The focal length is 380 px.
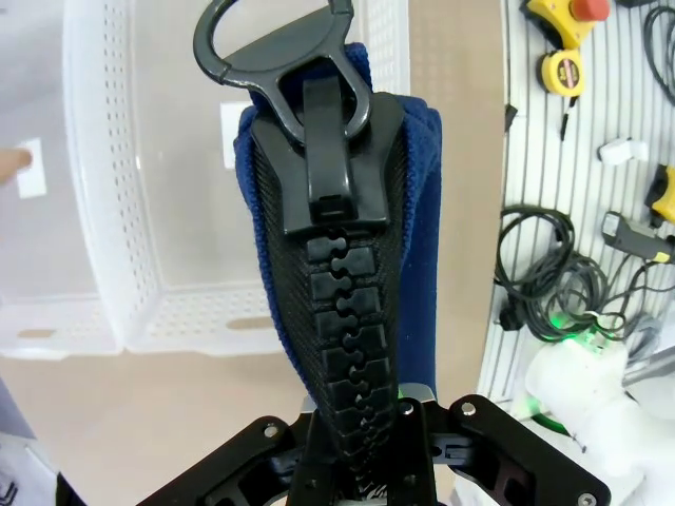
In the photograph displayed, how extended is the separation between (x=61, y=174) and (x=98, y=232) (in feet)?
0.340

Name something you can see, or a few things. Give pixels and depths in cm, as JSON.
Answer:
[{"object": "tool rack", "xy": [591, 158], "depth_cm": 46.3}]

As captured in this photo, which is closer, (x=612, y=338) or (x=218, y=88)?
(x=218, y=88)

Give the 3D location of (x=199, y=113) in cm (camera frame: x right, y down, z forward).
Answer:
(-10.8, -11.3, 26.7)

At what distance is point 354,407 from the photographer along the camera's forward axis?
0.081 meters

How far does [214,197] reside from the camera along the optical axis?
0.964 feet

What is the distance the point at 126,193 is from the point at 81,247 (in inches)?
3.35

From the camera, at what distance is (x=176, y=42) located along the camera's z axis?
0.243 meters

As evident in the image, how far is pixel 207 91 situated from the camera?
26.2 centimetres

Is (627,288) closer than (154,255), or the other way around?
(154,255)

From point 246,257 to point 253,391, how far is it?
0.490ft

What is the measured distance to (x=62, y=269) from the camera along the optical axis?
0.297 metres

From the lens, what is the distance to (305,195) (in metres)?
0.073

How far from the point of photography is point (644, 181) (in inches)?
19.14

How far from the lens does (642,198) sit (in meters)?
0.497

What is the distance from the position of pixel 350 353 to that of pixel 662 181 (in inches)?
26.59

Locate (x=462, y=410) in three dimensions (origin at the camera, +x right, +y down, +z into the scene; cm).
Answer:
(3.5, 4.3, 10.0)

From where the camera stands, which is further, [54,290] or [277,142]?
[54,290]
